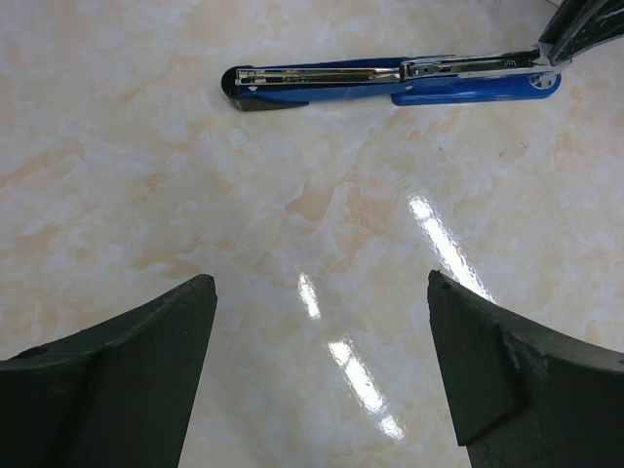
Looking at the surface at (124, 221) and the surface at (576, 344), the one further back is the surface at (124, 221).
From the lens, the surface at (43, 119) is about 294 mm away.
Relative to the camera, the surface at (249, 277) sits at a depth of 293 mm.
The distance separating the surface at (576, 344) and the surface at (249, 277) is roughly 239 mm.
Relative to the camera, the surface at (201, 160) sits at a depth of 301 mm.
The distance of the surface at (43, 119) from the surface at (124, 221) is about 104 mm.
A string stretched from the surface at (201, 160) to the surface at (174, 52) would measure 96 mm.
